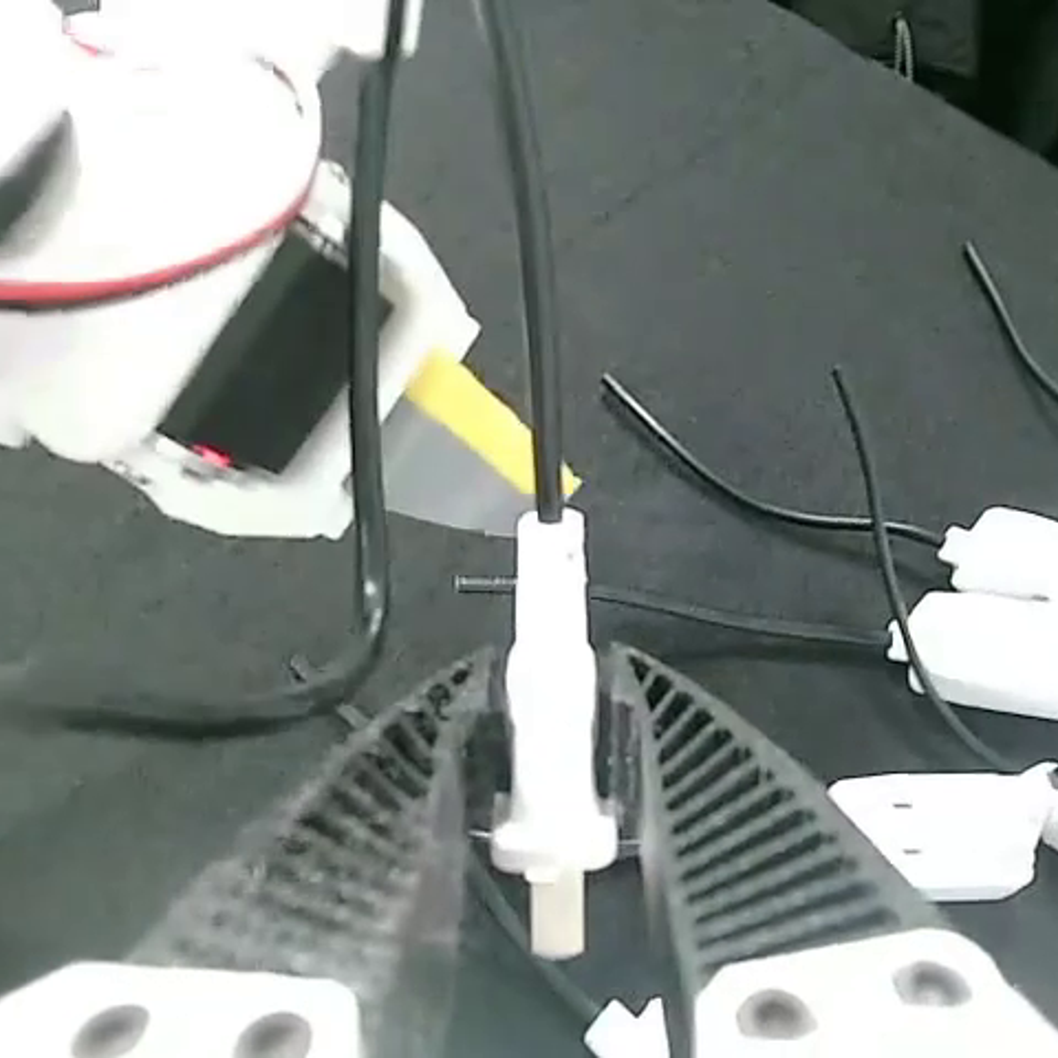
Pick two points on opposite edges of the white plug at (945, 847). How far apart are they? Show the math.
Physical size ≈ 3.3 cm
Edge pixels: (941, 774), (948, 899)
Apparent size = √((948 - 941)² + (899 - 774)²) = 125 px
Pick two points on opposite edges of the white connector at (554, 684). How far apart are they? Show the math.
Physical size ≈ 5.6 cm
Edge pixels: (554, 525), (554, 957)
Apparent size = 957 - 525 = 432 px
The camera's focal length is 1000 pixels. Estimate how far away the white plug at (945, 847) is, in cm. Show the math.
Depth = focal length × physical size / apparent size = 1000 × 3.3 / 125 = 26.4 cm
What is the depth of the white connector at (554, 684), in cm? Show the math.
Depth = focal length × physical size / apparent size = 1000 × 5.6 / 432 = 13.0 cm
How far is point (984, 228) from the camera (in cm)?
39.6
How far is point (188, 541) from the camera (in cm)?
30.0
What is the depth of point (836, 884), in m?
0.09
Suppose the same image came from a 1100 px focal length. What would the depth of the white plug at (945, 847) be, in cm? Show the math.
Depth = focal length × physical size / apparent size = 1100 × 3.3 / 125 = 29.0 cm
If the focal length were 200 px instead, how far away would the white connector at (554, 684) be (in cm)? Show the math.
Depth = focal length × physical size / apparent size = 200 × 5.6 / 432 = 2.6 cm
